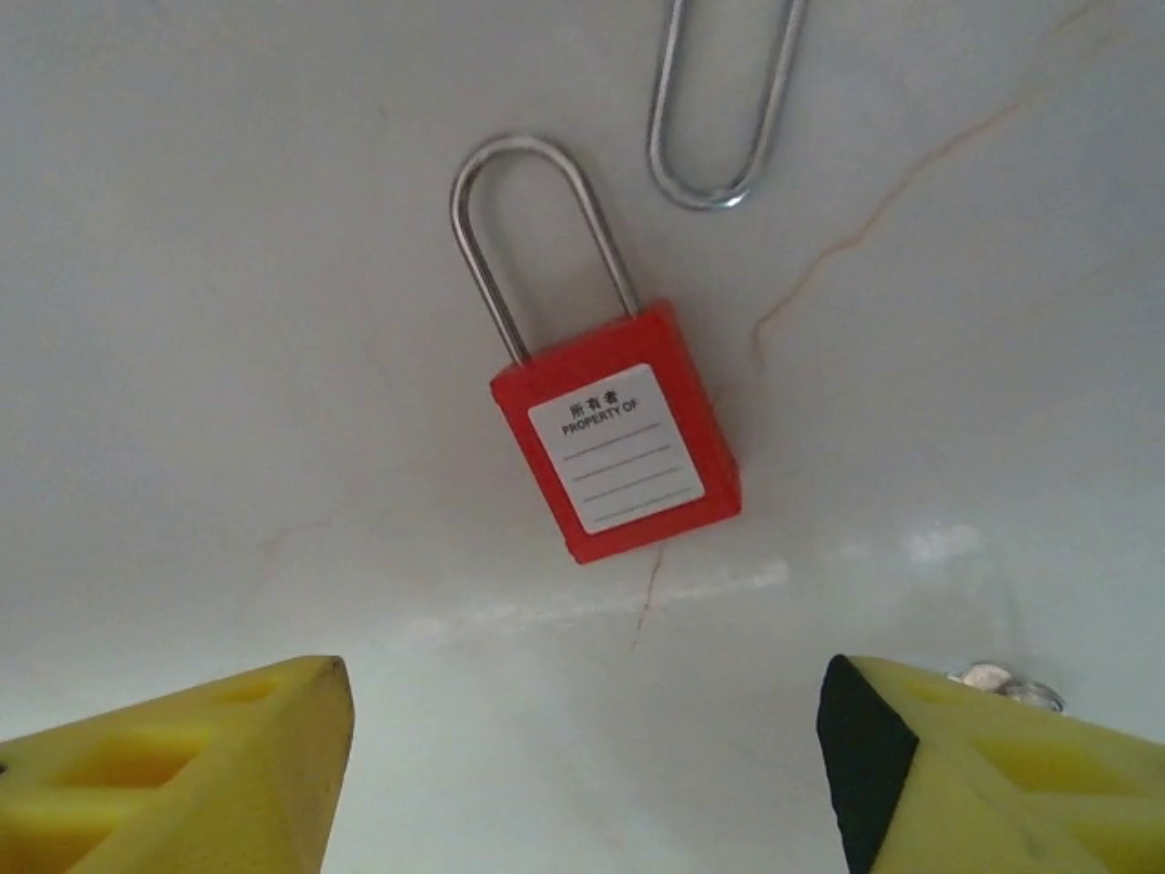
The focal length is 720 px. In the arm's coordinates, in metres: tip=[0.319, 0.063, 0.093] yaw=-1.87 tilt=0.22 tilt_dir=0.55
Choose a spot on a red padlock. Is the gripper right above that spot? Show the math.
Red padlock: at (619, 456)
Where the gripper would land: (637, 506)
Gap right in the picture ≈ -0.004 m
Gap up in the picture ≈ 0.011 m
Picture right, in the arm's axes = (cos(yaw), sin(yaw)) = (cos(-1.87), sin(-1.87)) = (-0.295, -0.956)
Picture up, in the arm's axes = (-sin(yaw), cos(yaw)) = (0.956, -0.295)
Move = gap right × picture right + gap up × picture up = -0.004 × (-0.295, -0.956) + 0.011 × (0.956, -0.295) = (0.012, 0.001) m
Target = tip + move = (0.319, 0.063) + (0.012, 0.001) = (0.331, 0.064) m
Distance to move = √(0.012² + 0.001²) = 0.012 m
Lined up (within 0.02 m)? 0.012 < 0.02, so yes
